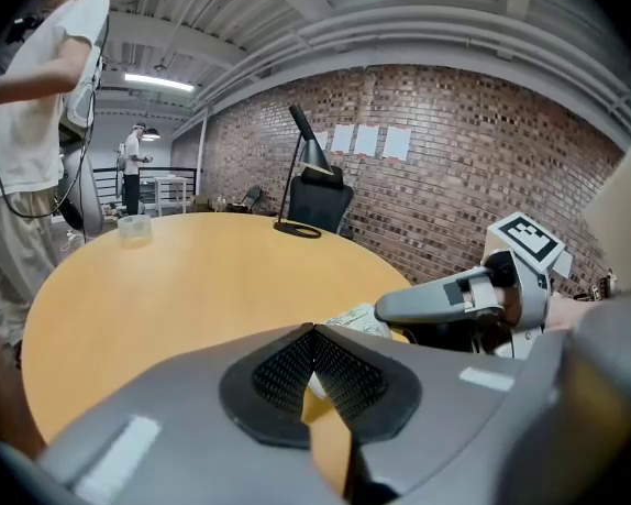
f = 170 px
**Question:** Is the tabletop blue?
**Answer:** No, it's yellowish.

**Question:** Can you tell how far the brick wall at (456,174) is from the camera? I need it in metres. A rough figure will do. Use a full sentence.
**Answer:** The estimated depth of the brick wall at (456,174) from the camera is 1.0 m.

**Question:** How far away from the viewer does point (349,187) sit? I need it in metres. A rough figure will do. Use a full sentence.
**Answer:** From the viewpoint of this photo, point (349,187) is 1.3 m away.

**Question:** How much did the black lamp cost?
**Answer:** The photo doesn't show what the lamp cost.

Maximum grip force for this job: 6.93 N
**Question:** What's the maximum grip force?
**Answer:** 6.93 N

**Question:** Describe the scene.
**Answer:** A gripper with dark textured jaws is in the foreground, facing a rounded yellowish table with a black lamp and a clear container on it. Behind the table is a brick wall with sheets of paper on it, and another gripper-like device with a square black-and-white marker is at the right. Two people in light tops are on the left, one close by and one farther back.

